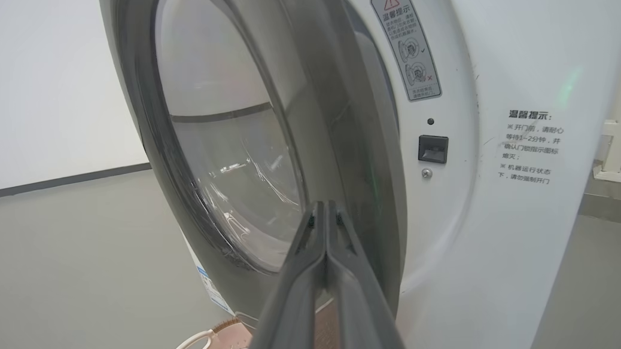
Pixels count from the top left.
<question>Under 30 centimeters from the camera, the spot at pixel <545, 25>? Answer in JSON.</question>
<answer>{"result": true}</answer>
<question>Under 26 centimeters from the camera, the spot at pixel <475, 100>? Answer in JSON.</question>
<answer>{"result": true}</answer>
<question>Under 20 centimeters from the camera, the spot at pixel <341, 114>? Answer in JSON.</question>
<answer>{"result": true}</answer>
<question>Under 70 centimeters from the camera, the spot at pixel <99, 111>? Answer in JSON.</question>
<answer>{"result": false}</answer>
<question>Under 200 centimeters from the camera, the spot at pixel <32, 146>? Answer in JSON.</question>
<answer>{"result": true}</answer>
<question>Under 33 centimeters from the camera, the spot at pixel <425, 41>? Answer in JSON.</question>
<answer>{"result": true}</answer>
